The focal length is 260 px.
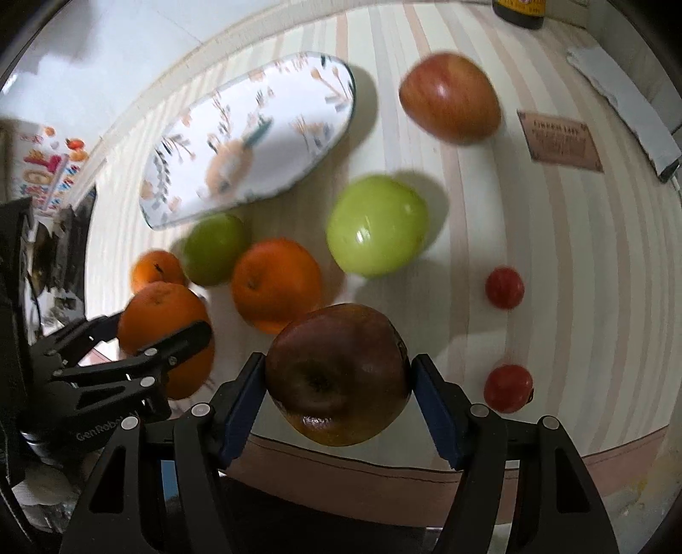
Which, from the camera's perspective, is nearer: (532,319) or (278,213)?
(532,319)

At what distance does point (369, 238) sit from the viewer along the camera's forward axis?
0.415ft

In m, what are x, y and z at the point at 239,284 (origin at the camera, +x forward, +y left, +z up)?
(0.154, 0.061, 0.003)

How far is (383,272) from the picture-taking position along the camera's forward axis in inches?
5.50

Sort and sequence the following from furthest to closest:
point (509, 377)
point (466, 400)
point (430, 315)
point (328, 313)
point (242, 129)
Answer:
point (242, 129)
point (430, 315)
point (509, 377)
point (328, 313)
point (466, 400)

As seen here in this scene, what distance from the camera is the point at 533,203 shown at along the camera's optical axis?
13.3cm

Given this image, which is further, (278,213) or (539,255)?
(278,213)

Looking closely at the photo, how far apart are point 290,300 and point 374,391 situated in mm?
80

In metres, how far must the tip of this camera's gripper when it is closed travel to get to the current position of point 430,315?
0.07

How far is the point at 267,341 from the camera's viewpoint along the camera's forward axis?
0.20 meters

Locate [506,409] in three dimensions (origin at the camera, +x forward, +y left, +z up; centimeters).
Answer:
(11.9, -9.8, -7.0)

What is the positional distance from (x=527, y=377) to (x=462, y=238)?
3.73 inches

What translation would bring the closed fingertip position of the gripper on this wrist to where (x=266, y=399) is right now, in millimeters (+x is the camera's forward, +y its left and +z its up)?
(70, 61, -55)

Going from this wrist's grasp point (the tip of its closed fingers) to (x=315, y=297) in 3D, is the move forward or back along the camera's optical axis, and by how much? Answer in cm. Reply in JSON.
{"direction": "forward", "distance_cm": 3.1}

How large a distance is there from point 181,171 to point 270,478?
341 mm

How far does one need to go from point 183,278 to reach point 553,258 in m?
0.31

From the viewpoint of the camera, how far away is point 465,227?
0.15 metres

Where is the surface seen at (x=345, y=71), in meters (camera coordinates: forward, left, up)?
(0.150, -0.005, 0.166)

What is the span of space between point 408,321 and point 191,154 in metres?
0.28

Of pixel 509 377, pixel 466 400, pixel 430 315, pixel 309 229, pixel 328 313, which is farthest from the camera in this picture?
pixel 309 229

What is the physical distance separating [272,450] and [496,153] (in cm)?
29.8

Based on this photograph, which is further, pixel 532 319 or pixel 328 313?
pixel 532 319

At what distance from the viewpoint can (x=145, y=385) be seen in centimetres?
8.3

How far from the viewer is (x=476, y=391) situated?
14.5 cm

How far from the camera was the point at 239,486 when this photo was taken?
0.21m

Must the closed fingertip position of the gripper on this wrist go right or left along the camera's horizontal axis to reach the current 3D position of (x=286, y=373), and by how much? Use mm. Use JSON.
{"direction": "left", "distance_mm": 20}

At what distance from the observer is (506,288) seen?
0.409 feet
